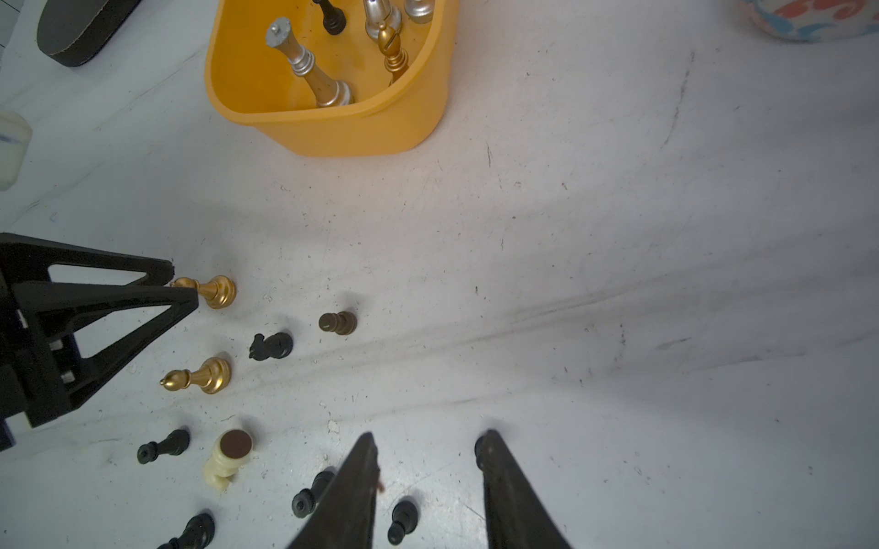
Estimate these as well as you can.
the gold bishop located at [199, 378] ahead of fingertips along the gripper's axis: 0.103 m
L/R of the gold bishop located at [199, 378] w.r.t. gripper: Left
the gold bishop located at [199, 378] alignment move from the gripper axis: Left 0.165 m and down 0.073 m
